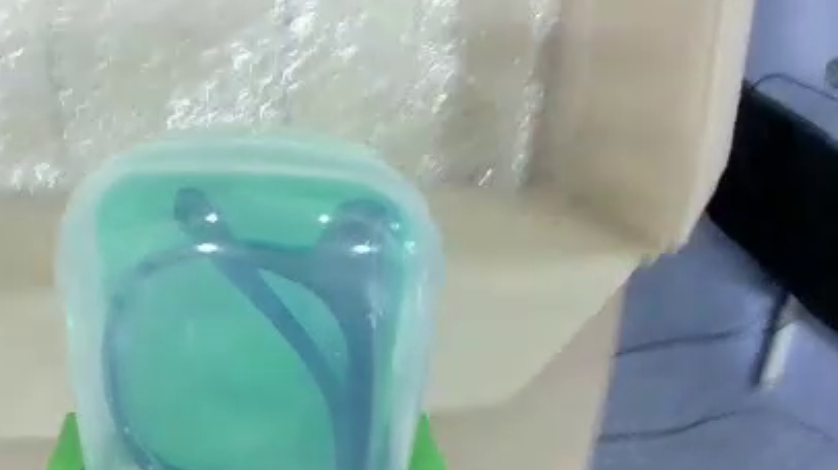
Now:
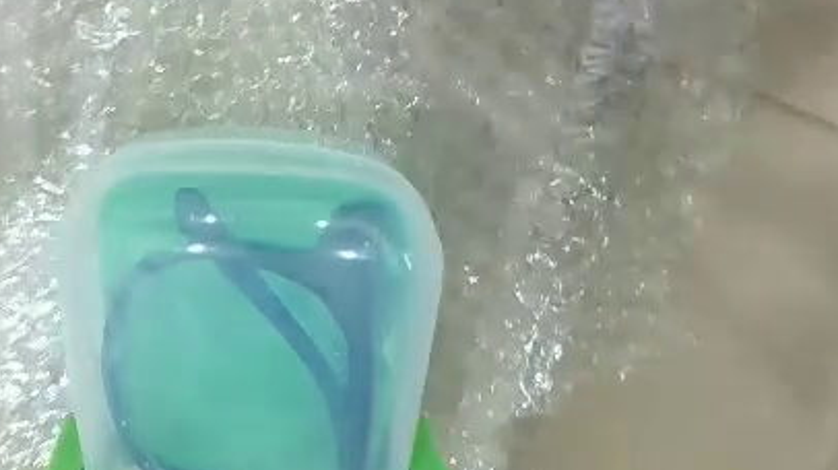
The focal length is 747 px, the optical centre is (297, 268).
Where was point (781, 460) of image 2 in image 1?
out of view
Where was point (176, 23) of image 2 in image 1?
out of view
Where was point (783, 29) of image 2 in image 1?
out of view
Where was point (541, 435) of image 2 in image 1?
out of view
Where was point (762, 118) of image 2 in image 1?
out of view
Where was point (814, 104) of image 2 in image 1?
out of view
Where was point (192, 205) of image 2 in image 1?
moved
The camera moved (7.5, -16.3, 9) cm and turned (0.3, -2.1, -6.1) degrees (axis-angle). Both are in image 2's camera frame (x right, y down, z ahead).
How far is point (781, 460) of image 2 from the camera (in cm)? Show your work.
Same point in image 1: out of view, so can't triangulate
Depth by eye ≈ 11.9 cm
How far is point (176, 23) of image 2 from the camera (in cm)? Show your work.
Same point in image 1: out of view, so can't triangulate
Depth by eye ≈ 15.5 cm
